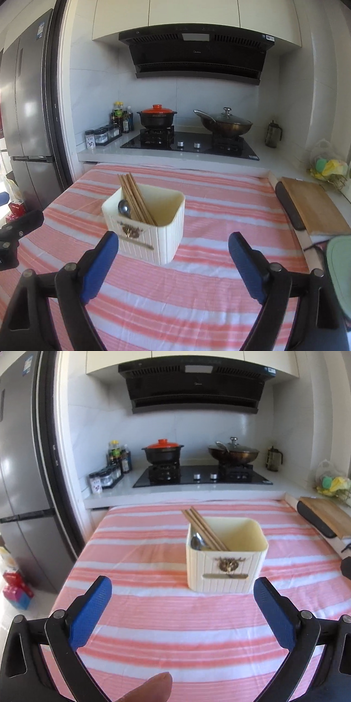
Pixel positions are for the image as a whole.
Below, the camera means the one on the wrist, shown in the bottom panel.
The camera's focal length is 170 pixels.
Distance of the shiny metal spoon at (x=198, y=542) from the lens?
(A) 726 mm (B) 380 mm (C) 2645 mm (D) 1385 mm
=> B
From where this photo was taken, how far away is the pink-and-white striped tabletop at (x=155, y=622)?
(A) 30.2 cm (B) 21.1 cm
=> A
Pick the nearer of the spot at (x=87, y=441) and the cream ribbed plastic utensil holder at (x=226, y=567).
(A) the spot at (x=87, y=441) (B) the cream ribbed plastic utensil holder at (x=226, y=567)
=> B
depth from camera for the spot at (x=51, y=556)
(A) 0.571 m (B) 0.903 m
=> B
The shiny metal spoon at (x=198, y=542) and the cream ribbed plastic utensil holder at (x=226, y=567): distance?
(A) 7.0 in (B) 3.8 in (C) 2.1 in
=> B
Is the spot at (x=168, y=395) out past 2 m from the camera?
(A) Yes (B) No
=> B
